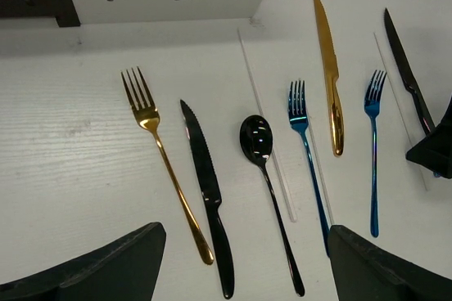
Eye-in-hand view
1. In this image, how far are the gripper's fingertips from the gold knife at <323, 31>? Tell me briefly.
roughly 13.8 inches
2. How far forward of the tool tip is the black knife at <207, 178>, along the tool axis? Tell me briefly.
5.7 inches in the pointing direction.
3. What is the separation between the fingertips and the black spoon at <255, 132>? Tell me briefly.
Something like 8.2 inches.
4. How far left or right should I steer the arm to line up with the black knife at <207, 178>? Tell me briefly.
About 1.9 inches to the left, I think.
